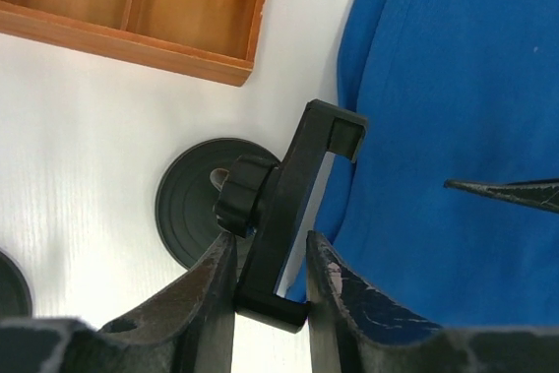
**Question:** Must the jaws be moved left so they line up with the blue cloth @ (498,44)? Yes or no?
**Answer:** no

**Question:** Would the gripper still be short of the blue cloth @ (498,44) after advancing 20 cm in the direction it points? Yes or no?
**Answer:** yes

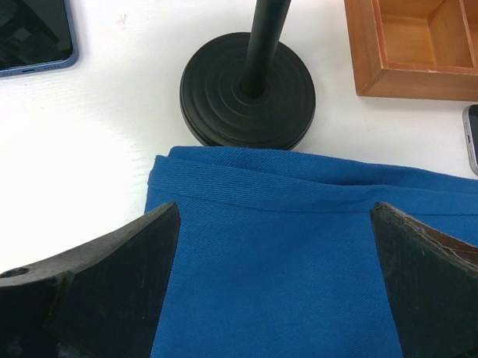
**Question:** Must the jaws be moved left so they line up with the phone stand @ (247,93)? Yes or no?
**Answer:** yes

**Question:** Would the gripper still be short of the phone stand @ (247,93) after advancing 9 cm in the direction it points? Yes or no?
**Answer:** yes

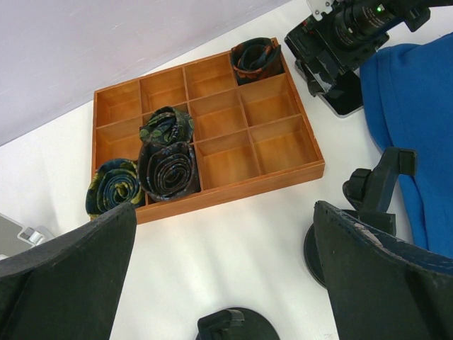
**Question:** Must the jaws be moved left so they line up with the blue cloth @ (442,86)? Yes or no?
**Answer:** no

**Question:** Would the gripper still be short of the blue cloth @ (442,86) after advancing 50 cm in the direction it points? Yes or no?
**Answer:** no

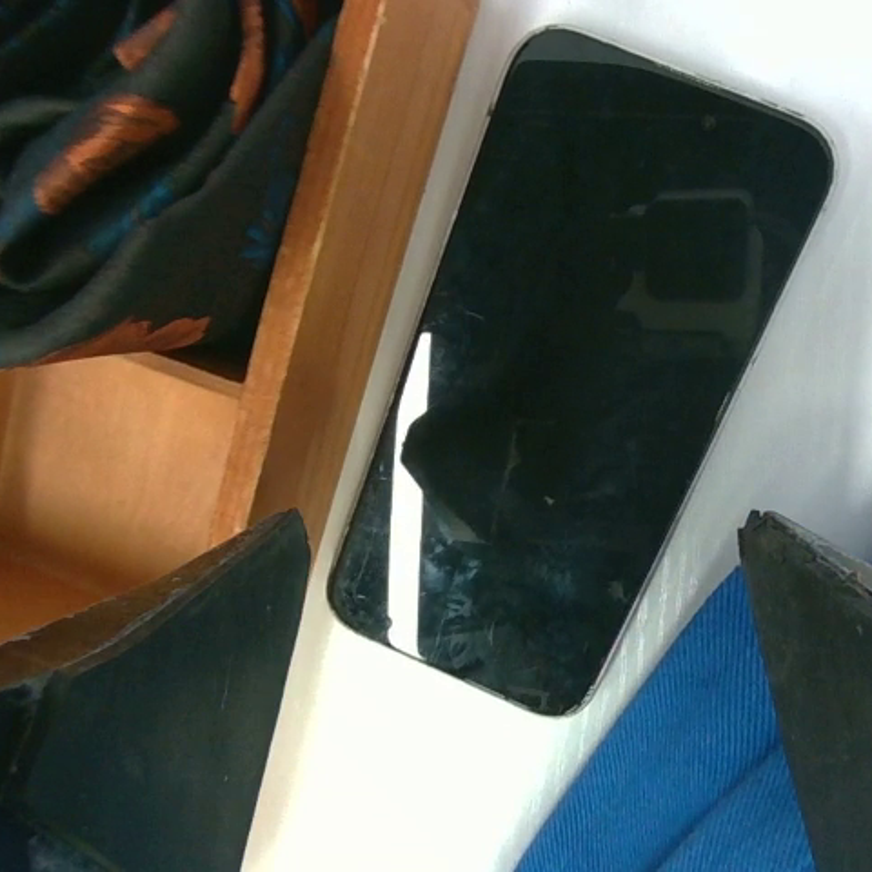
**Question:** Must the jaws be moved left so they line up with the black phone @ (651,182)? Yes or no?
**Answer:** no

**Question:** Would the gripper still be short of the black phone @ (651,182) after advancing 2.9 cm in the direction it points? Yes or no?
**Answer:** yes

